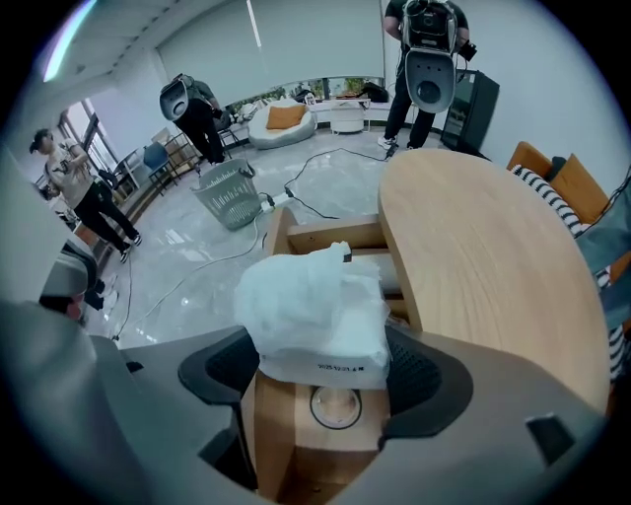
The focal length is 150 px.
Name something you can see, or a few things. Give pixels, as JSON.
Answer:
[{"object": "white crumpled pack", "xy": [315, 307]}]

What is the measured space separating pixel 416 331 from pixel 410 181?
15.3cm

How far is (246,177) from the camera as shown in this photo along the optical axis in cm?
65.7

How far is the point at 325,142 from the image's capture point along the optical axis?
1471 millimetres

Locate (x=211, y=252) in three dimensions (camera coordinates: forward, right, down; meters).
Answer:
(0.760, -0.603, -0.014)

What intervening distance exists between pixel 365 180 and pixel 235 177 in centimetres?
79.8

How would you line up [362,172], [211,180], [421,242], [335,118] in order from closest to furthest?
[421,242] → [211,180] → [362,172] → [335,118]

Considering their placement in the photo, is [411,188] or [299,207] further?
[299,207]

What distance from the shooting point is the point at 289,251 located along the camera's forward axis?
0.197 meters

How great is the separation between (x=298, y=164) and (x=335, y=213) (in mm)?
768

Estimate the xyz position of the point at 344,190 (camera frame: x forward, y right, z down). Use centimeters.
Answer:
(87.6, 17.9, -40.2)

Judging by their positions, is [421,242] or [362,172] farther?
[362,172]

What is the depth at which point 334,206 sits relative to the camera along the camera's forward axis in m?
0.802

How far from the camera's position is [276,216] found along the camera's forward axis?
0.192m

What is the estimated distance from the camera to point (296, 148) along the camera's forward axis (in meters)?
1.464

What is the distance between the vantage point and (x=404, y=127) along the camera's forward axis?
1733 millimetres

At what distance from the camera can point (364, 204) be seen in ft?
2.568

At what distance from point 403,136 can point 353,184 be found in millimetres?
1537
